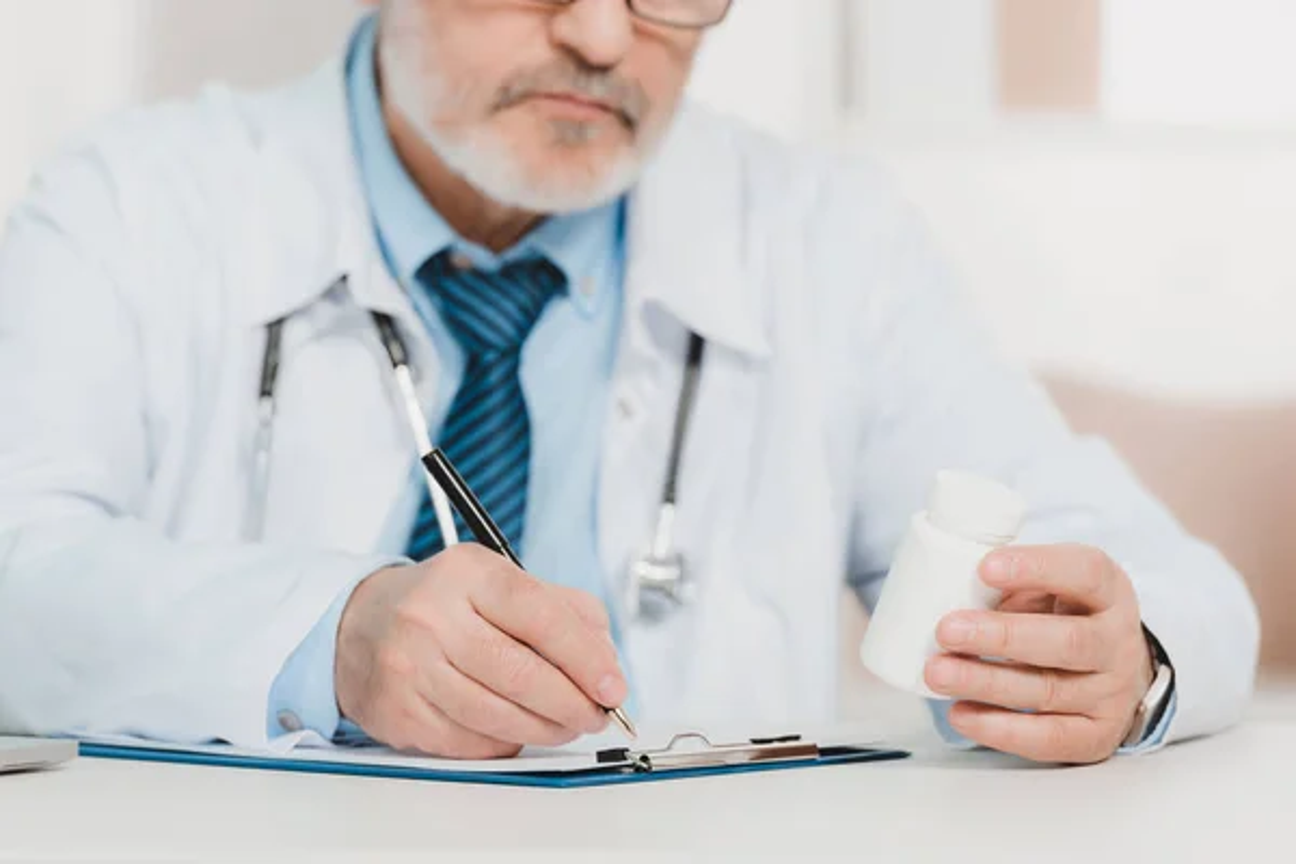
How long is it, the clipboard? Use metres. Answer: 0.30 metres
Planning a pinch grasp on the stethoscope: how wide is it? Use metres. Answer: 0.21 metres
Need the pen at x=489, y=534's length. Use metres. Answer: 0.14 metres
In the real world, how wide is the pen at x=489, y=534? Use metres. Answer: 0.01 metres
